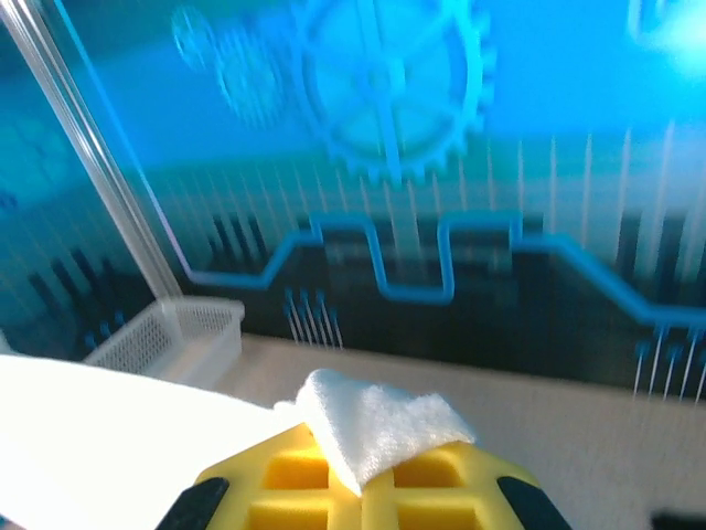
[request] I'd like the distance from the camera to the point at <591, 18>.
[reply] Roughly 0.426 m from the viewpoint.
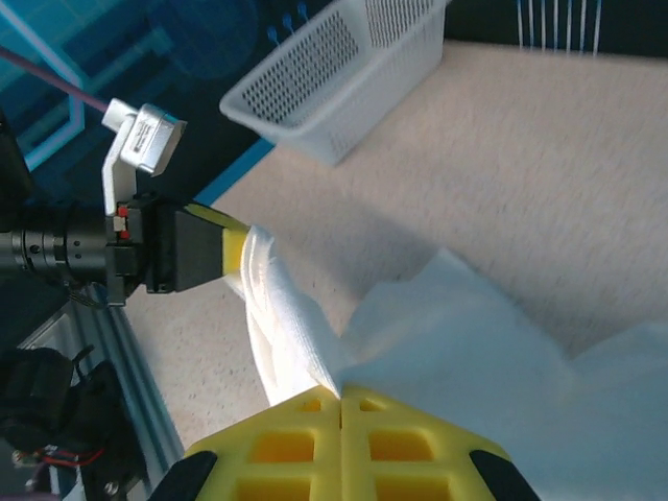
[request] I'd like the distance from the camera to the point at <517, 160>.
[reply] Roughly 0.484 m from the viewpoint.
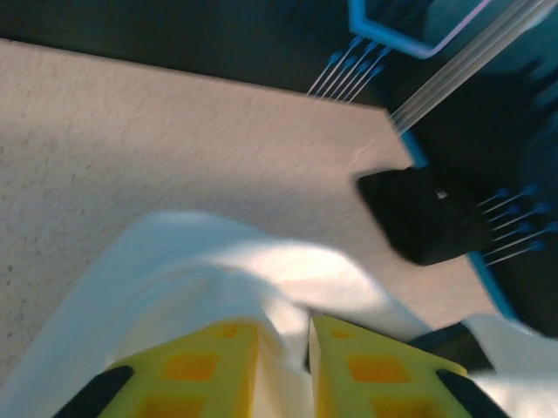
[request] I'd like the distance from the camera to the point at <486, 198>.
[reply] Roughly 0.658 m from the viewpoint.
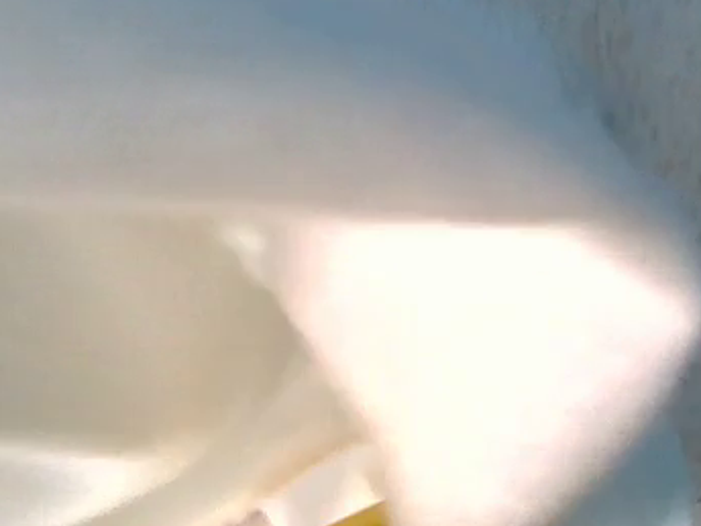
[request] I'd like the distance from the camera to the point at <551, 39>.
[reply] Roughly 0.210 m from the viewpoint.
